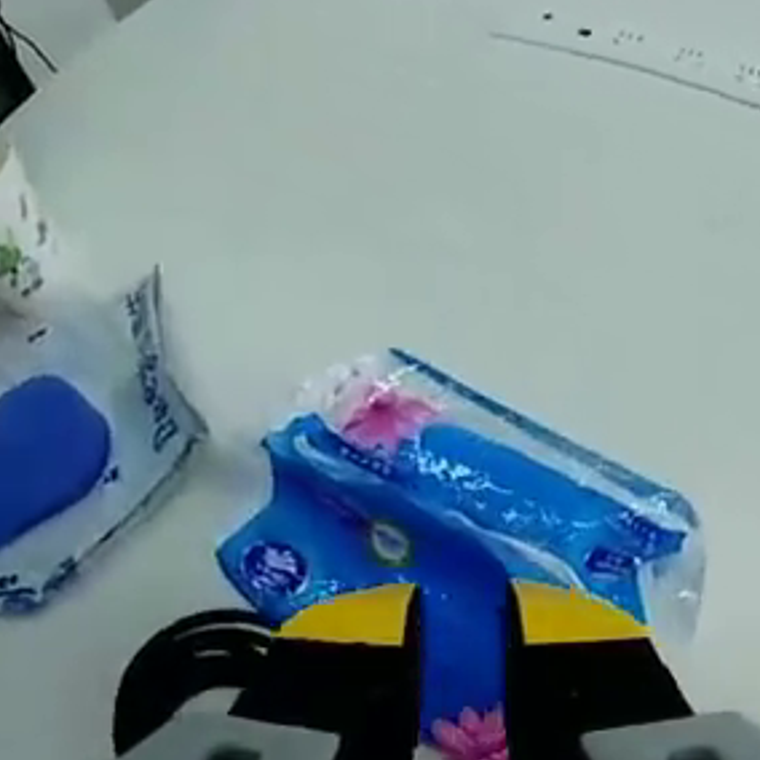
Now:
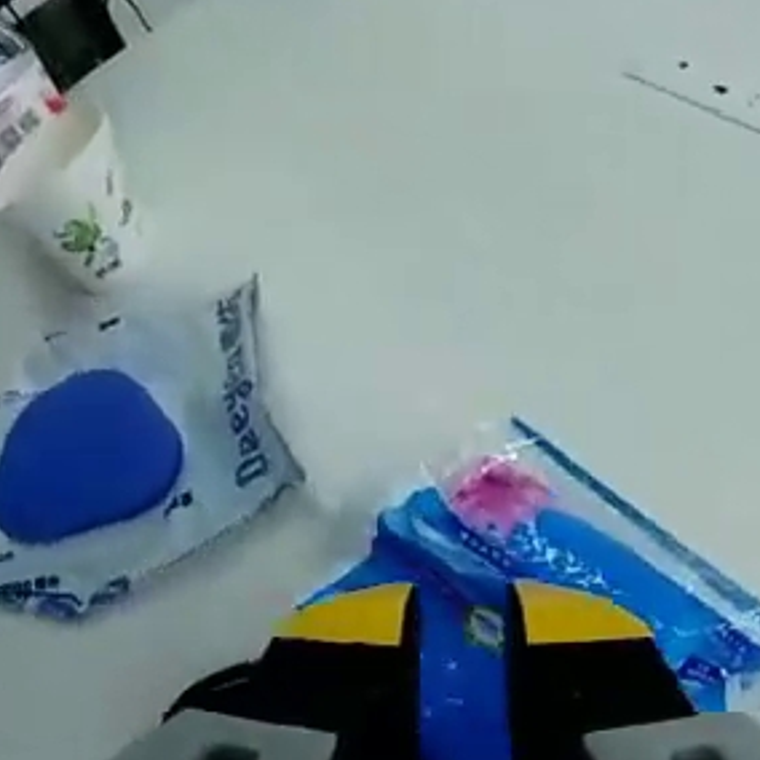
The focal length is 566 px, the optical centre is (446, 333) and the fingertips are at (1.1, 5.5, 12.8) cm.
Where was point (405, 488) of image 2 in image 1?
[288, 416]
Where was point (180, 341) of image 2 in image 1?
[99, 337]
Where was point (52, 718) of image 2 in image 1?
[25, 709]
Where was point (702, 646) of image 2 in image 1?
[607, 536]
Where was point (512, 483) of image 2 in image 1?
[397, 407]
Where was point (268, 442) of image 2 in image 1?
[174, 405]
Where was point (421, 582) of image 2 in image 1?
[318, 505]
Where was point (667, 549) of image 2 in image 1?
[556, 447]
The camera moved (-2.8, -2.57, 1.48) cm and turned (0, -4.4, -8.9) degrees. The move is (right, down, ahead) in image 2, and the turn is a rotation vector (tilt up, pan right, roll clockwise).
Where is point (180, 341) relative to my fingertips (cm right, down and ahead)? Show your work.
Same point in image 1: (99, 337)
Lens distortion: too large to triangulate
Depth ≈ 22.7 cm
Right of the camera ≈ -11.6 cm
Down from the camera ≈ 0.4 cm
Offset = (right, down, depth) - fingertips = (-11.6, 0.4, 22.7) - (1.1, 5.5, 12.8) = (-12.7, -5.1, 9.9) cm
Is that point where the fingertips would close? no
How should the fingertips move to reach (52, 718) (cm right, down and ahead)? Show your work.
Same point in image 1: (25, 709)
Lens distortion: too large to triangulate
Depth ≈ 14.4 cm
Right of the camera ≈ -15.9 cm
Down from the camera ≈ 15.5 cm
Offset = (right, down, depth) - fingertips = (-15.9, 15.5, 14.4) - (1.1, 5.5, 12.8) = (-17.0, 10.0, 1.6) cm
Is that point where the fingertips would close? no
